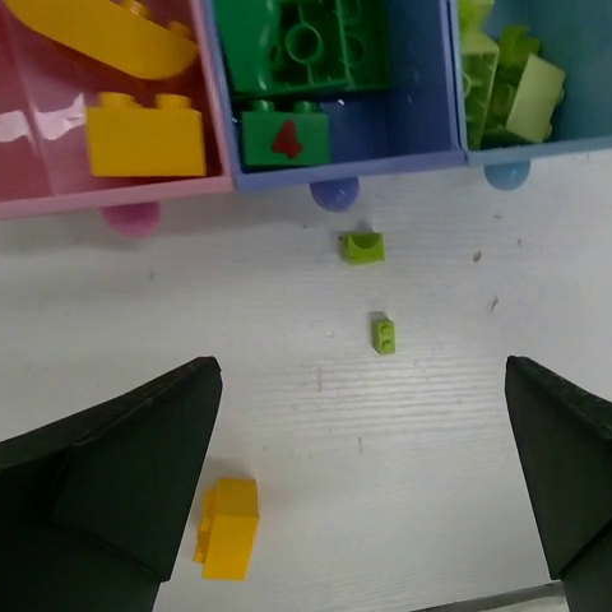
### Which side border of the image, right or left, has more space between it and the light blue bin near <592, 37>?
Left

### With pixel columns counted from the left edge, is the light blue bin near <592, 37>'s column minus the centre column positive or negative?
Positive

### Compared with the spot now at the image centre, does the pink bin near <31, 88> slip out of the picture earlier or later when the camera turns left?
Later

